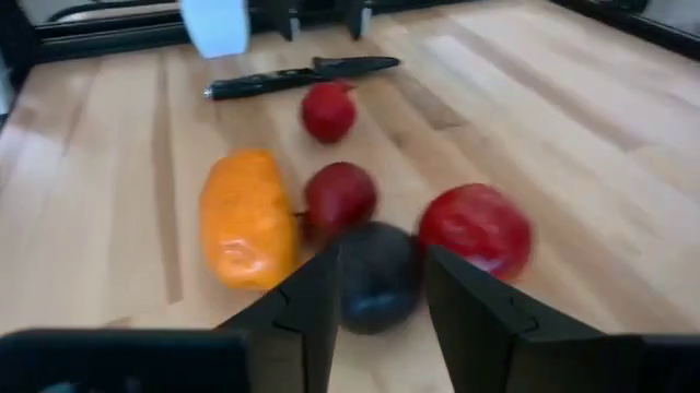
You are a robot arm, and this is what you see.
the dark purple fruit at x=376, y=272 or the black-handled knife at x=295, y=74 nearer camera ... The dark purple fruit
farther target (the point at x=363, y=115, the point at x=147, y=324) ... The point at x=363, y=115
the point at x=222, y=167 camera depth ... 21 centimeters
the black-handled knife at x=295, y=74 ↔ the dark purple fruit at x=376, y=272 distance ... 27 centimeters
the point at x=642, y=221 depth estimate ... 25 centimeters
camera depth of the point at x=238, y=211 ... 19 centimeters
sensor-to-point at x=486, y=250 distance ... 17 centimeters
